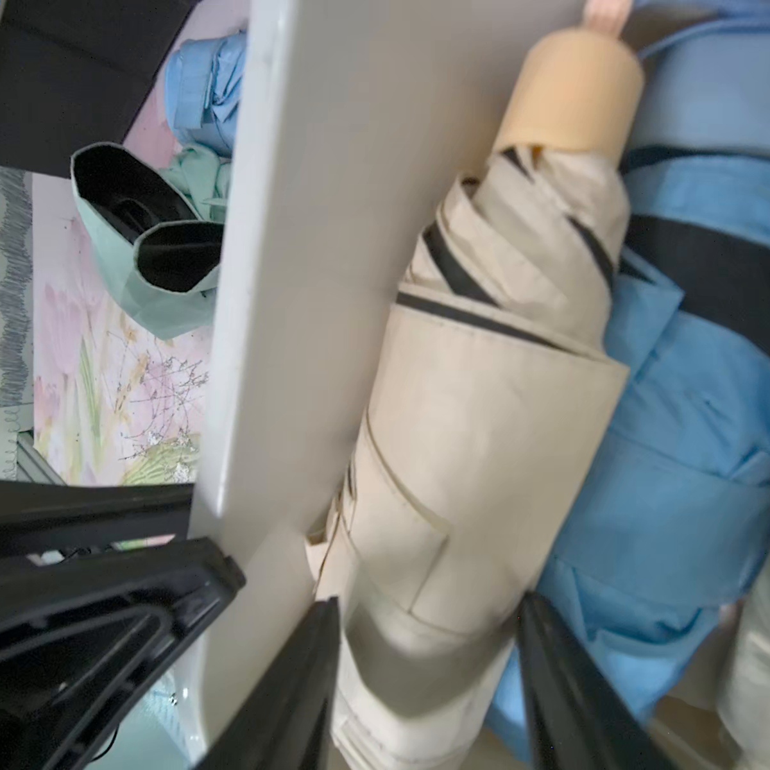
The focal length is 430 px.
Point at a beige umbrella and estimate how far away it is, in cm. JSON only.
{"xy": [496, 380], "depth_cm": 8.2}
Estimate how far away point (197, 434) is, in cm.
36.4
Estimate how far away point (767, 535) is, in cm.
10.0
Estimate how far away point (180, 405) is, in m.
0.374
